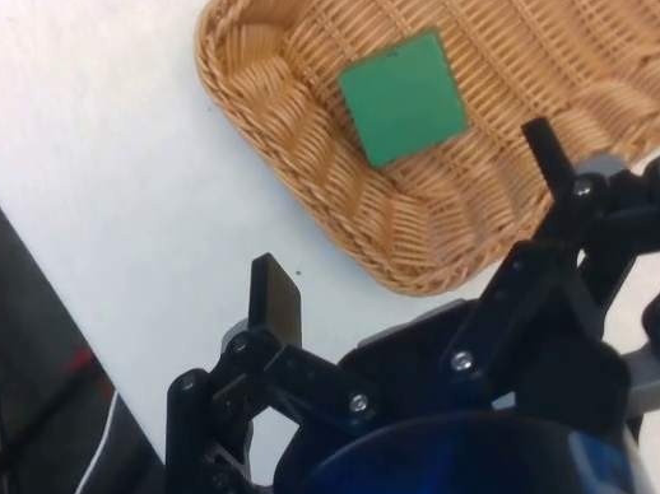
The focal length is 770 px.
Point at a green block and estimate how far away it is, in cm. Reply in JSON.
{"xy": [401, 94], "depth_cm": 37.6}
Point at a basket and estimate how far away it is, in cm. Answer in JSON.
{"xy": [287, 110], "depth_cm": 42.2}
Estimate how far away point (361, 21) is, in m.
0.42
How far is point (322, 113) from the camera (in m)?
0.44
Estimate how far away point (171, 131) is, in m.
0.48
